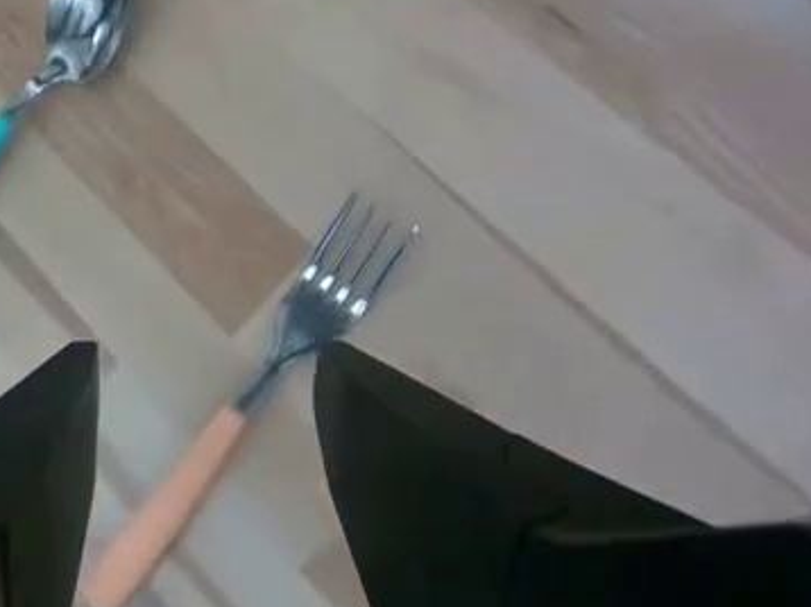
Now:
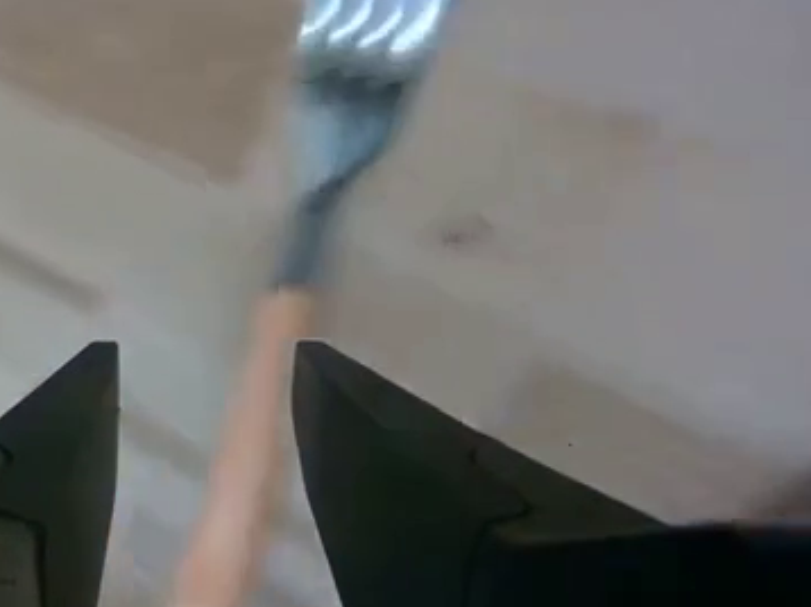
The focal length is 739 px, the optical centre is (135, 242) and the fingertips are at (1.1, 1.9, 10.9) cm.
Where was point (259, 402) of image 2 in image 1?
[191, 471]
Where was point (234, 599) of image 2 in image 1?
[125, 597]
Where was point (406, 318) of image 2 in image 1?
[298, 458]
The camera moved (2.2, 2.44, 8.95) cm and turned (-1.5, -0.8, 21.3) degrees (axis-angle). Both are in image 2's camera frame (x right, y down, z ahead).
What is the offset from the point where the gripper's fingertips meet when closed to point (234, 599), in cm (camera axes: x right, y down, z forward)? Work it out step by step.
In image 1: (125, 597)
Lens distortion: small
Corrected for the turn = (125, 597) rotated by (1.5, 0.8, -21.3) degrees = (260, 552)
Shift in y = 552 - 599 = -47 px
Pixels from centre = 552 - 242 = 310 px
Depth = (focal length · move down - pixels from centre · move ahead) / shift = (739 · 2.44 - 310 · 8.95) / (-47) = (1803.16 - 2774.5) / (-47) = -971.34 / (-47) = 20.7 cm
Right of the camera = (x - centre x) · depth / focal length = (234 - 135) · 20.7 / 739 = 2.8 cm
Down from the camera = (y - centre y) · depth / focal length = (599 - 242) · 20.7 / 739 = 10.0 cm
From the fingertips = (right, down, depth) - fingertips = (2.8, 10.0, 20.7) - (1.1, 1.9, 10.9) = (1.7, 8.1, 9.8) cm
Would the fingertips close on that exact spot? no
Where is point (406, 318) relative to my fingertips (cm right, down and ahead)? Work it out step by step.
In image 1: (298, 458)
Lens distortion: small
Corrected for the turn = (298, 458) rotated by (1.5, 0.8, -21.3) degrees = (371, 363)
Shift in y = 363 - 318 = 45 px
Pixels from centre = 363 - 242 = 121 px
Depth = (focal length · move down - pixels from centre · move ahead) / shift = (739 · 2.44 - 121 · 8.95) / 45 = (1803.16 - 1082.95) / 45 = 720.21 / 45 = 16.0 cm
Right of the camera = (x - centre x) · depth / focal length = (406 - 135) · 16.0 / 739 = 5.9 cm
Down from the camera = (y - centre y) · depth / focal length = (318 - 242) · 16.0 / 739 = 1.6 cm
From the fingertips = (right, down, depth) - fingertips = (5.9, 1.6, 16.0) - (1.1, 1.9, 10.9) = (4.8, -0.3, 5.1) cm
Would the fingertips close on that exact spot? no
